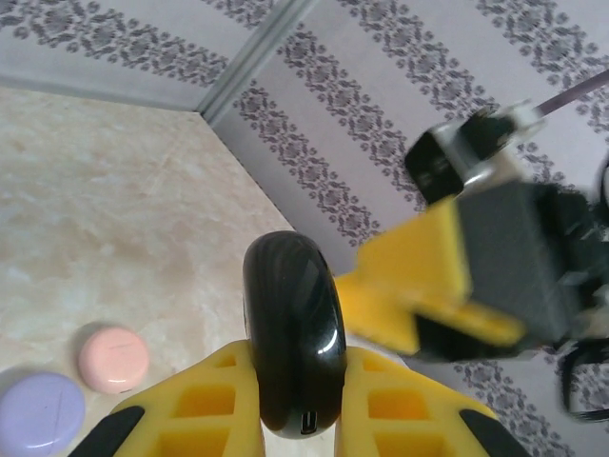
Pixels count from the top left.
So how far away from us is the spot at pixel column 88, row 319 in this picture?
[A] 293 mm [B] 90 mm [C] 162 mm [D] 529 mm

A

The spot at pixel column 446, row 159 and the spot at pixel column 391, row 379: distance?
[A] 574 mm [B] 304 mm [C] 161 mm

C

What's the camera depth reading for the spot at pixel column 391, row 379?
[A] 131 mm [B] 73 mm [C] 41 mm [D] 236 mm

B

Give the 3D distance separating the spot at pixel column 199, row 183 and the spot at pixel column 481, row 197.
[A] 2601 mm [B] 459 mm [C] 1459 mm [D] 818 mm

B

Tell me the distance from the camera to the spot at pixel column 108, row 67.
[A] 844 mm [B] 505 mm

B

